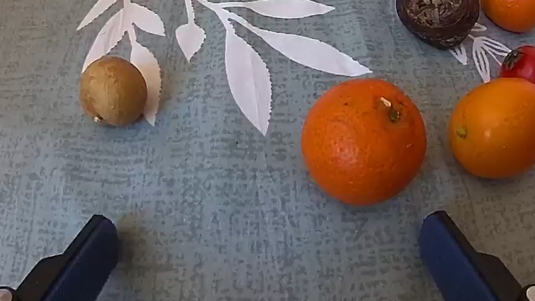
Operator: With focus locked on the orange fruit at 364,134, does the dark fruit at 438,3 sit behind the focus or in front of the focus?
Robot: Behind the focus.
Operator: From the camera's spot, on which side of the dark fruit at 438,3 should I tell someone to look for the small tan round fruit at 112,85, left or right?
Robot: Left.
Operator: Which way should the camera turn, right or left, for the orange fruit at 364,134 to still be visible after whatever is at the centre of the current view has left the frame?
Robot: Right.
Operator: If this photo were flipped horizontally, left to right, would the orange fruit at 364,134 be on the left or right side of the small tan round fruit at 112,85?
Robot: Left.
Operator: Drawing a vertical line through the dark fruit at 438,3, how many of the red fruit at 529,63 and the dark fruit at 438,3 lie strictly to its left in the picture: none or one?
Robot: None.
